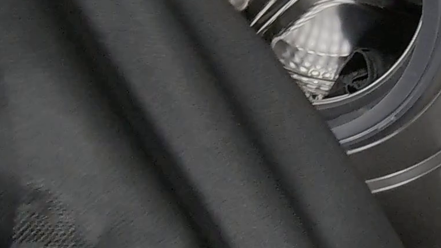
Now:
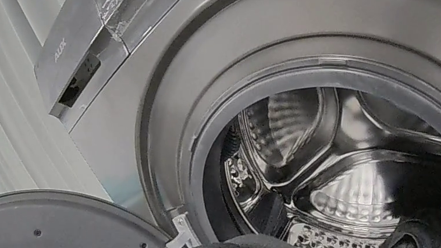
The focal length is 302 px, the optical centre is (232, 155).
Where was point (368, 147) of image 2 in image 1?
out of view
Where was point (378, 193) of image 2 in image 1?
[340, 42]
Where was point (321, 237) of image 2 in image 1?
hidden
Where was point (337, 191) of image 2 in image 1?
[298, 38]
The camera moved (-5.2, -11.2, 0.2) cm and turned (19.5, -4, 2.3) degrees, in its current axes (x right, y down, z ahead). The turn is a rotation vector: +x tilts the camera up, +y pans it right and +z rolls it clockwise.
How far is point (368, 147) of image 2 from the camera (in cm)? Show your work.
In image 1: out of view, so can't triangulate
Depth ≈ 51.4 cm
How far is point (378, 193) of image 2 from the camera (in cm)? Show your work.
In image 1: (340, 42)
Lens distortion: too large to triangulate
Depth ≈ 56.2 cm
